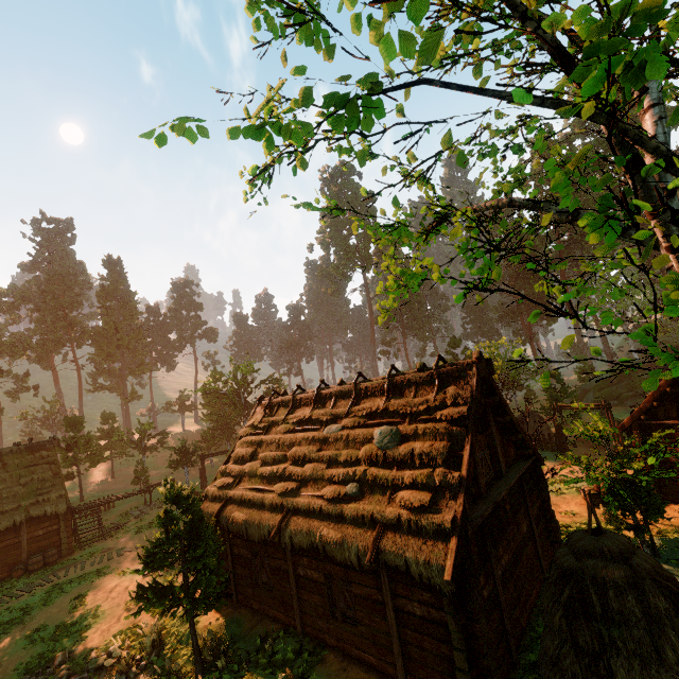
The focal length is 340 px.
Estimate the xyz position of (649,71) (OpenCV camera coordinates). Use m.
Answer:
(1.83, -1.58, 2.00)

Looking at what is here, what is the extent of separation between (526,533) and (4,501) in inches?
1189

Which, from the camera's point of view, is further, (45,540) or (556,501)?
(45,540)

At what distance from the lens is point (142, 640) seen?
44.3 feet

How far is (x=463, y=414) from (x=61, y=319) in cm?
7053

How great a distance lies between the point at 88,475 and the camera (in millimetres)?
46094

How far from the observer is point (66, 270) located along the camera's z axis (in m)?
63.2

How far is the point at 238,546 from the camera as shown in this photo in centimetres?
1373

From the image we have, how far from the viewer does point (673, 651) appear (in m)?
5.95

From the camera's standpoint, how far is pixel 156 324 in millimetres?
68625

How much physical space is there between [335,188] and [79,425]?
58560mm

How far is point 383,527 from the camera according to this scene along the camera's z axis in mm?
9047

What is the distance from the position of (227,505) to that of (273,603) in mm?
3923

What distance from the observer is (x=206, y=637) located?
12547mm

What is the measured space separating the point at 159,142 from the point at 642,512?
17840 millimetres

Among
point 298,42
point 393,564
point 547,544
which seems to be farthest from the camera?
point 547,544

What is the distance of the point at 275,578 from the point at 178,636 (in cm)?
497

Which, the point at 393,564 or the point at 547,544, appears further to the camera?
the point at 547,544

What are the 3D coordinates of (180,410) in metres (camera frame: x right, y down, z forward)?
(-28.48, 12.67, 60.97)

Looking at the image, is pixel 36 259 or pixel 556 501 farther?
pixel 36 259

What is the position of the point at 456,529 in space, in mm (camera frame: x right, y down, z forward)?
(2725, 4426, 7891)

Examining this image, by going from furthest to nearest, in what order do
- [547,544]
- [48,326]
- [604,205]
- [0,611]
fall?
[48,326] → [0,611] → [547,544] → [604,205]

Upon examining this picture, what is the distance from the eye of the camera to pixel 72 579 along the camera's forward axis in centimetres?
1895
